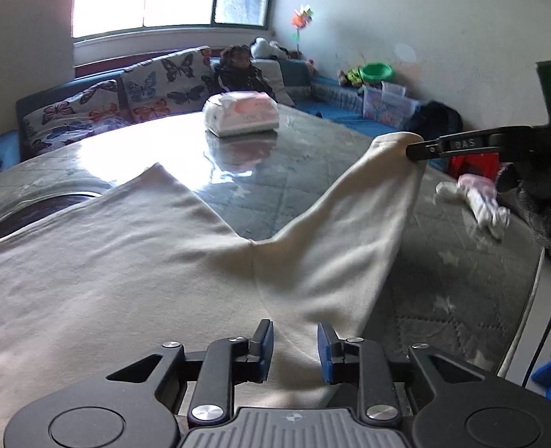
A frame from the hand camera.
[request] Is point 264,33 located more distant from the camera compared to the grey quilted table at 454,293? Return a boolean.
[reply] True
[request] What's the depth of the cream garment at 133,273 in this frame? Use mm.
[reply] 216
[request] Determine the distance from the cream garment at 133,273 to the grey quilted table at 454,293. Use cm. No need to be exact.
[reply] 27
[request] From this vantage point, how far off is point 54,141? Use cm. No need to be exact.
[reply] 120
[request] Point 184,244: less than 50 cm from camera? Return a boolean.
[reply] True
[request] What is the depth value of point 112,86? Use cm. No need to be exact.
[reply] 146
